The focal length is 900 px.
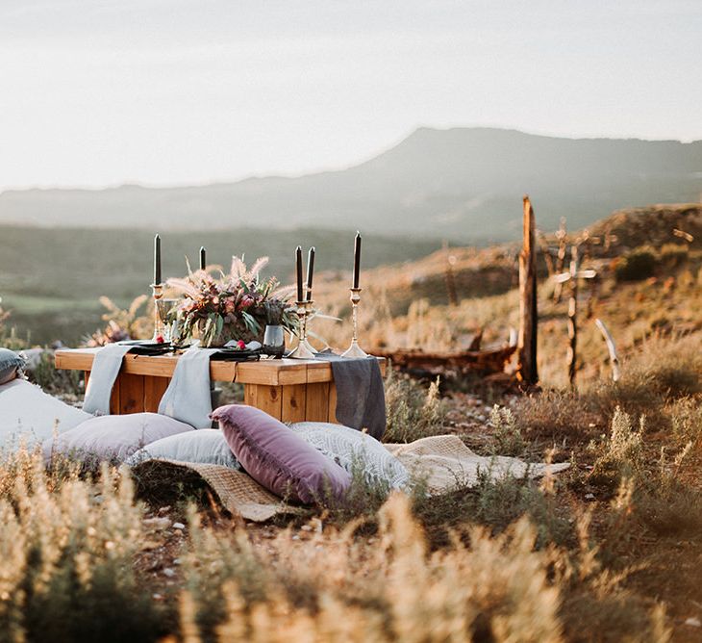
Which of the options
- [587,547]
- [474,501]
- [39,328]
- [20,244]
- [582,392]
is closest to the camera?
[587,547]

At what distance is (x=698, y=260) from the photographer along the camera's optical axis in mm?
19578

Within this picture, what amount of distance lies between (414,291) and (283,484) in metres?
20.1

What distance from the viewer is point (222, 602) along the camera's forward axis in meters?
2.50

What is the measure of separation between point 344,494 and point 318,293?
26738 mm

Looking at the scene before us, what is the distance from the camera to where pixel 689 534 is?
12.9 ft

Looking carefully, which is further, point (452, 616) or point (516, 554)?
point (516, 554)

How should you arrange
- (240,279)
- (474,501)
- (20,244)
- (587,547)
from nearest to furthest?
1. (587,547)
2. (474,501)
3. (240,279)
4. (20,244)

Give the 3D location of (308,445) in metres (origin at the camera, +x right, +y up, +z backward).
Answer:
(-0.21, -0.60, -4.41)

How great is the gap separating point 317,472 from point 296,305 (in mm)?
2164

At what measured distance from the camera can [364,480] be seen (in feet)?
13.6

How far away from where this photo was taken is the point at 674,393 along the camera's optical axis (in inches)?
310

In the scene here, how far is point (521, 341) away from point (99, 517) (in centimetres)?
664

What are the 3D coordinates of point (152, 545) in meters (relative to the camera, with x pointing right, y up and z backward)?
(-0.66, -0.75, -3.02)

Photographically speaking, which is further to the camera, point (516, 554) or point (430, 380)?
point (430, 380)

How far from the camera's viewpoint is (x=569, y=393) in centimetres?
760

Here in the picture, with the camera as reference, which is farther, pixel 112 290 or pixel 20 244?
pixel 20 244

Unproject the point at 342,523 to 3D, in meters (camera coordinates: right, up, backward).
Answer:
(-0.03, -0.82, -3.67)

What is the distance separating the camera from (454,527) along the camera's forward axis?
380 cm

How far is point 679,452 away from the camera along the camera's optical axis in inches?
227

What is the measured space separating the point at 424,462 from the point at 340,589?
9.46 feet

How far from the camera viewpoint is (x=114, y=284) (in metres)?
46.8

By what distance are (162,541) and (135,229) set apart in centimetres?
5791
